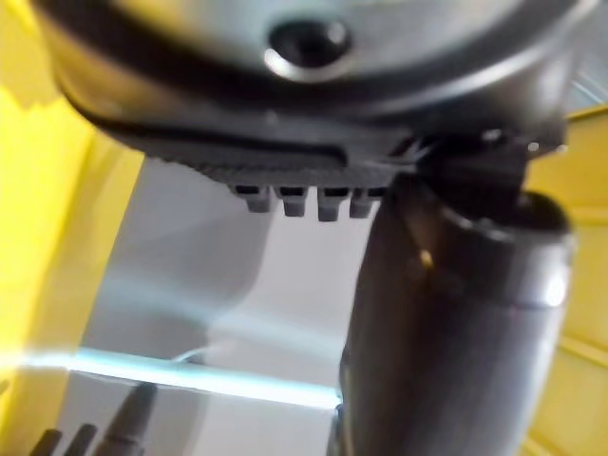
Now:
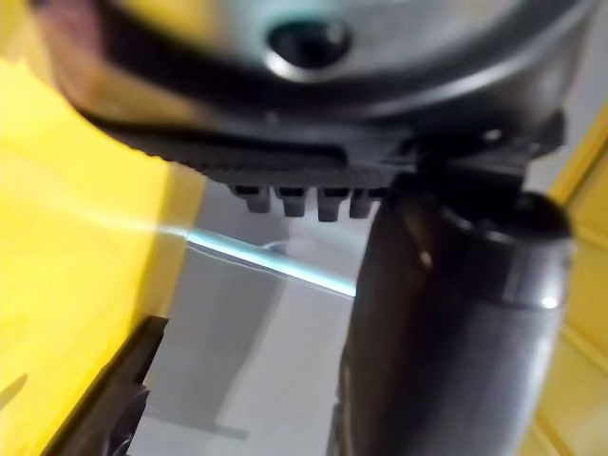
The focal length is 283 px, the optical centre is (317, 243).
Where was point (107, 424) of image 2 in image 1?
out of view
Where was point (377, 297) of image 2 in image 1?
on the gripper
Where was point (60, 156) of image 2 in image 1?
out of view
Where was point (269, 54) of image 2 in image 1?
moved
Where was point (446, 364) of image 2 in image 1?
on the gripper
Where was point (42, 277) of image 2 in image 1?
out of view
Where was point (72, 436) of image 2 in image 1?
out of view
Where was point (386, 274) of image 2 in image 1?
on the gripper
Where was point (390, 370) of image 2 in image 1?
on the gripper
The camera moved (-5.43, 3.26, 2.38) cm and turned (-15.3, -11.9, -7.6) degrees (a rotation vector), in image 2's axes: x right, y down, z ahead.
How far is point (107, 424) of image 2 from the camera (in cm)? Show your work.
In image 1: out of view, so can't triangulate
Depth by eye: about 30.1 cm
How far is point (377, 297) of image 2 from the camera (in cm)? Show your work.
In image 1: it moves with the camera, so can't triangulate
Depth by eye: about 6.4 cm
